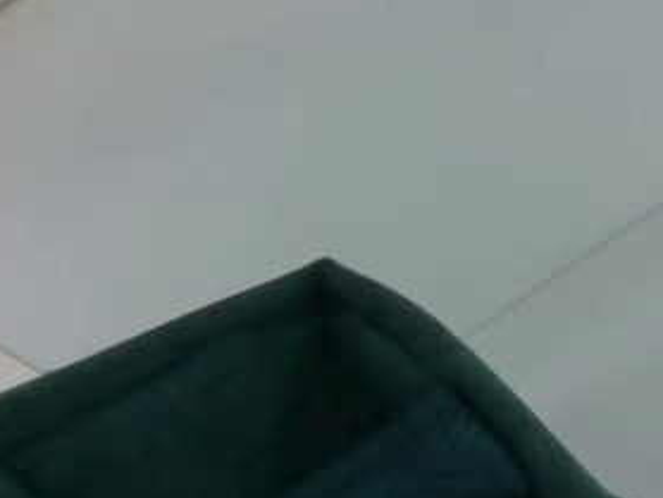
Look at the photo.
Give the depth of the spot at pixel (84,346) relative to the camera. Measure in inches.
25.8 inches.

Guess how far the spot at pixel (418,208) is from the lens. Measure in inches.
26.6 inches.

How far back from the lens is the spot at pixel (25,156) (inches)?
21.6 inches.

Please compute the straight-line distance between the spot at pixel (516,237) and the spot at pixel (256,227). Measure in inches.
6.2 inches.

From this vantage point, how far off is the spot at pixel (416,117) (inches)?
24.6 inches.

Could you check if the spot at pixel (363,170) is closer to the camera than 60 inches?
Yes.

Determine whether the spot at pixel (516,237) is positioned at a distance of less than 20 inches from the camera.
No.

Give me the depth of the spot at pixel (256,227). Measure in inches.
25.1 inches.

